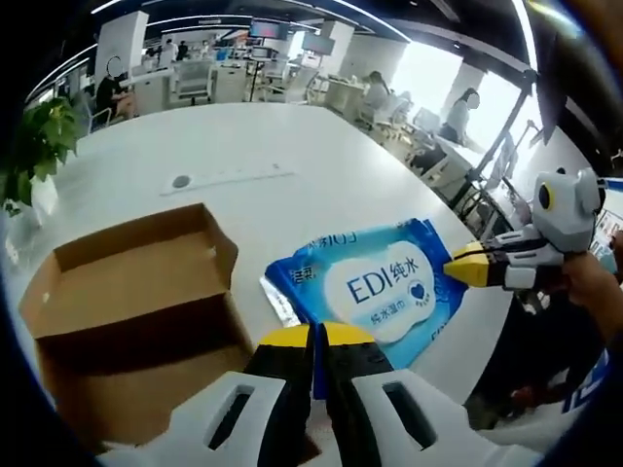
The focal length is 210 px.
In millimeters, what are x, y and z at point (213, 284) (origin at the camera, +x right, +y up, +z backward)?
(-90, -46, -156)

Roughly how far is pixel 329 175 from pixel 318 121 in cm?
43.1

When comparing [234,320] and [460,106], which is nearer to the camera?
[234,320]

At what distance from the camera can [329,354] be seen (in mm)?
76

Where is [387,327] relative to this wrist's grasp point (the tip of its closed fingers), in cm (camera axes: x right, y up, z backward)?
(5.0, -1.6, -0.1)

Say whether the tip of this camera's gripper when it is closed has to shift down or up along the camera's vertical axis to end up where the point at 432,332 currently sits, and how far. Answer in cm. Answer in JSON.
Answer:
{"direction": "down", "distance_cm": 3.4}

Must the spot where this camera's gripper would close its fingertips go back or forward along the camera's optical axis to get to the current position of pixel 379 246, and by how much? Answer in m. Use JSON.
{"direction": "forward", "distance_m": 0.041}

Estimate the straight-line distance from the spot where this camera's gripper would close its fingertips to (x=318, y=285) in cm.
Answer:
1.7

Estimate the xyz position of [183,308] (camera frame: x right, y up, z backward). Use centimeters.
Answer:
(-11.2, -6.4, -13.4)

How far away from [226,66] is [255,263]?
298.0 centimetres

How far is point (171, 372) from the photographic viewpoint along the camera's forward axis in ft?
0.465

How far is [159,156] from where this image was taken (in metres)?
0.372

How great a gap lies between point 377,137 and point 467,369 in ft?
11.063

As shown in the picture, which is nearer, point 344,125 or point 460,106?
point 344,125

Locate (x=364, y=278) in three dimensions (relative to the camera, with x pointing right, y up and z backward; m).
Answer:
(0.033, -0.034, -0.143)

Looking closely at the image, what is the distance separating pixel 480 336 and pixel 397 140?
158.98 inches

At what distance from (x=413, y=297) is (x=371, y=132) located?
3.316 metres

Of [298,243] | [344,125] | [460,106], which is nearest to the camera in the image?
[298,243]

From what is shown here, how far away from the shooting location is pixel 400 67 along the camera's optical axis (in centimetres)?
368.6

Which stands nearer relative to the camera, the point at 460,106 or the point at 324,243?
the point at 324,243

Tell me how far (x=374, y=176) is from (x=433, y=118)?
153.61 inches

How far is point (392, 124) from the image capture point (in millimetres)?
2802

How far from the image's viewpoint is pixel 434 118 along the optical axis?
3084mm

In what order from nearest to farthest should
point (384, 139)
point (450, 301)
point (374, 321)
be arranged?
point (374, 321), point (450, 301), point (384, 139)

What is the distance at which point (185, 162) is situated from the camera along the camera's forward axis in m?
0.378

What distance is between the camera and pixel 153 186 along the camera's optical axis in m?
0.308

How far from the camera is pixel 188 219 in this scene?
0.245 meters
